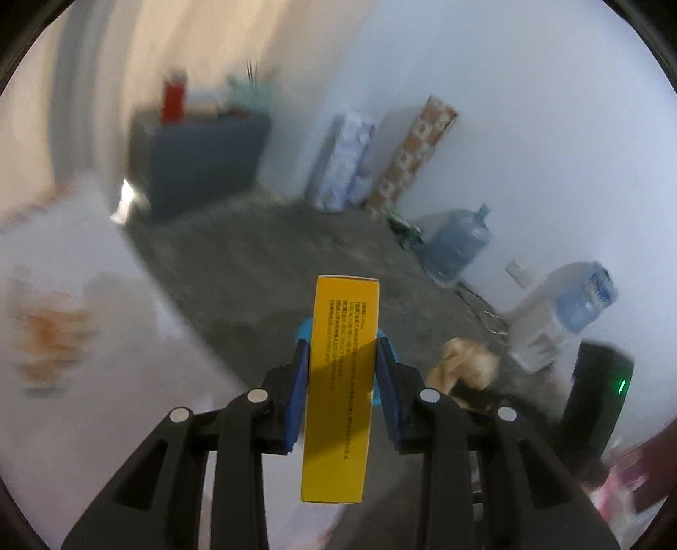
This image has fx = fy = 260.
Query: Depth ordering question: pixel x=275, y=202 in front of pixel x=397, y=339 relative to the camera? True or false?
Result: False
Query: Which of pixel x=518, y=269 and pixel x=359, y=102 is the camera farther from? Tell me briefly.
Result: It would be pixel x=518, y=269.
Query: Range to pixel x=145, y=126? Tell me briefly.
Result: About 21.3 inches from the camera.
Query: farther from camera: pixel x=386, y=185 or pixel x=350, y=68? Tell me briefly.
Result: The farther one is pixel x=386, y=185.
